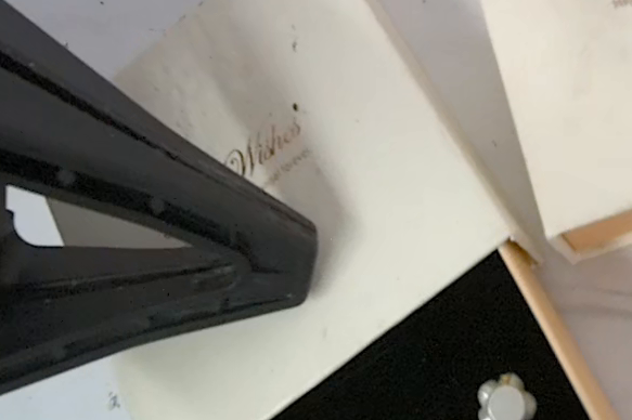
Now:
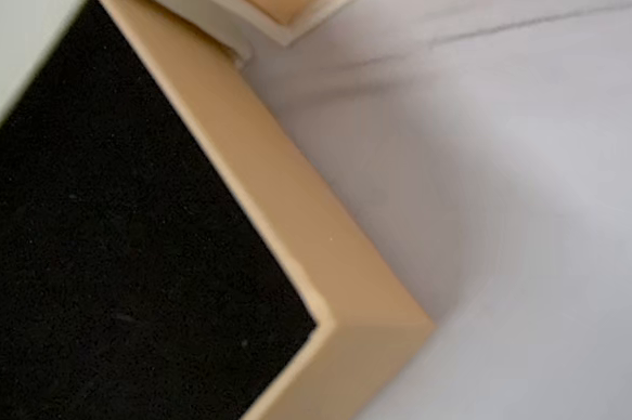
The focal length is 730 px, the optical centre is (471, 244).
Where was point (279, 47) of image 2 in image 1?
[567, 264]
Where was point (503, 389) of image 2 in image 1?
out of view
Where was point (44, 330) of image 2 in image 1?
out of view
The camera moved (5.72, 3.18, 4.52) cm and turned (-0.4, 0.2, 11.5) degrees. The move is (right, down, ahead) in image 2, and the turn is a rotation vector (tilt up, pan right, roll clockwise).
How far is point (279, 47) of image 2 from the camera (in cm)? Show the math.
Same point in image 1: (567, 264)
Lens distortion: small, but non-square pixels can throw off triangulation
Depth ≈ 13.2 cm
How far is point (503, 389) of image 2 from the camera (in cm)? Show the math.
Same point in image 1: out of view, so can't triangulate
Depth ≈ 11.3 cm
